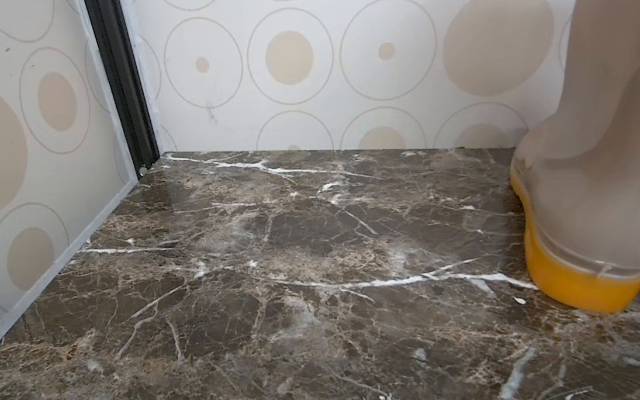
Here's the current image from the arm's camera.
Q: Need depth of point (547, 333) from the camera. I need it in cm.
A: approx. 26 cm
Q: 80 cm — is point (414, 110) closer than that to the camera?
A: yes
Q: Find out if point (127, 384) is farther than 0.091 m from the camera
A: yes
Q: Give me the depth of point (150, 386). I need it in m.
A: approx. 0.23 m
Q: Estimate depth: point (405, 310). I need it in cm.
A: approx. 28 cm
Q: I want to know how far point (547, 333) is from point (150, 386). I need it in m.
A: approx. 0.24 m
